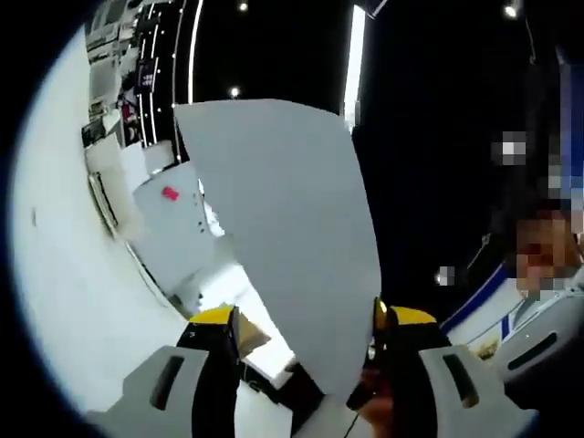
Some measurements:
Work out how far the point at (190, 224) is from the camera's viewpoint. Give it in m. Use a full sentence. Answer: In this image, the depth of the point at (190, 224) is roughly 1.165 m.
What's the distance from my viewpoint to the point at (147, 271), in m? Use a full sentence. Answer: The camera sees the point at (147, 271) at a depth of 0.934 m.
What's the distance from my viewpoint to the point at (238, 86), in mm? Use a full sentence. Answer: The point at (238, 86) lies at roughly 2352 mm from the camera.
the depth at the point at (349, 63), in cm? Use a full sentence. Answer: The distance between the lens and the point at (349, 63) is 122.4 cm.
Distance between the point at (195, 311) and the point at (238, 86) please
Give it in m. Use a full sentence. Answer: A straight line from the point at (195, 311) to the point at (238, 86) would be 3.331 m long.
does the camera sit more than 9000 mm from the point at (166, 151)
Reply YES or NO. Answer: NO
